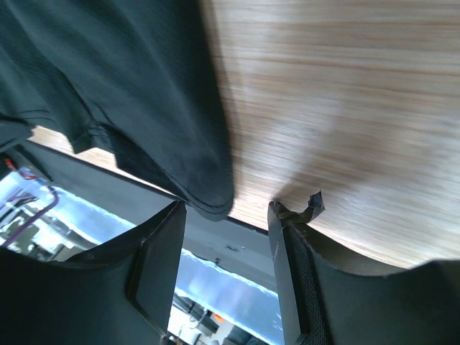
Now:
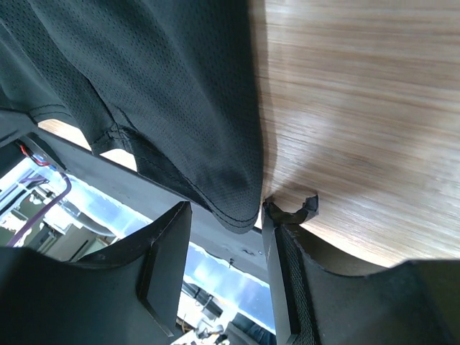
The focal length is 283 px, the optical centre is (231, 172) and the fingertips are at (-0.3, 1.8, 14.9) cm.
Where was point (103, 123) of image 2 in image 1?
[82, 120]
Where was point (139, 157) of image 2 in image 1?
[118, 152]
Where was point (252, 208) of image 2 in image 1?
[225, 192]
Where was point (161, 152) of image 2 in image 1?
[139, 146]
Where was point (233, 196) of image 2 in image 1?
[206, 182]
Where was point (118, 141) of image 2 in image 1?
[97, 139]
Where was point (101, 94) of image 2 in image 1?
[78, 90]
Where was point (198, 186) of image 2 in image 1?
[174, 176]
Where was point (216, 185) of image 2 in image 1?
[190, 173]
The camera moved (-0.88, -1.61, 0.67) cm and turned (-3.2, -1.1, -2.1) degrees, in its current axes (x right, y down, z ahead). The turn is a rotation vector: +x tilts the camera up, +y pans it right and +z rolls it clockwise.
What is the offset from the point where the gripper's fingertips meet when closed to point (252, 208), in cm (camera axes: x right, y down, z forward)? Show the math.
Same point in image 1: (225, 192)
Lens distortion: small
Without the rotation = (225, 192) rotated by (3.2, 1.1, 2.1) degrees = (230, 176)
Disparity in y = 176 - 208 = -32 px
Pixels from centre = 176 - 172 = 4 px
Depth = (focal length * move down - pixels from centre * move ahead) / disparity = (283 * (-1.61) - 4 * 0.67) / (-32) = (-455.63 - 2.68) / (-32) = -458.31 / (-32) = 14.3 cm
Right of the camera = (x - centre x) * depth / focal length = (252 - 231) * 14.3 / 283 = 1.1 cm
Down from the camera = (y - centre y) * depth / focal length = (208 - 172) * 14.3 / 283 = 1.8 cm
From the fingertips = (right, down, depth) - fingertips = (1.1, 1.8, 14.3) - (-0.3, 1.8, 14.9) = (1.4, 0.0, -0.6) cm
If I closed now, would that point be between the fingertips? yes
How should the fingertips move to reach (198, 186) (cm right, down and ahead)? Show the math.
Same point in image 1: (174, 176)
Lens distortion: small
Without the rotation = (174, 176) rotated by (3.2, 1.1, 2.1) degrees = (180, 158)
Disparity in y = 158 - 186 = -28 px
Pixels from centre = 158 - 172 = -14 px
Depth = (focal length * move down - pixels from centre * move ahead) / disparity = (283 * (-1.61) - (-14) * 0.67) / (-28) = (-455.63 - (-9.38)) / (-28) = -446.25 / (-28) = 15.9 cm
Right of the camera = (x - centre x) * depth / focal length = (198 - 231) * 15.9 / 283 = -1.9 cm
Down from the camera = (y - centre y) * depth / focal length = (186 - 172) * 15.9 / 283 = 0.8 cm
From the fingertips = (right, down, depth) - fingertips = (-1.9, 0.8, 15.9) - (-0.3, 1.8, 14.9) = (-1.6, -1.0, 1.0) cm
If I closed now, would that point be between the fingertips? maybe
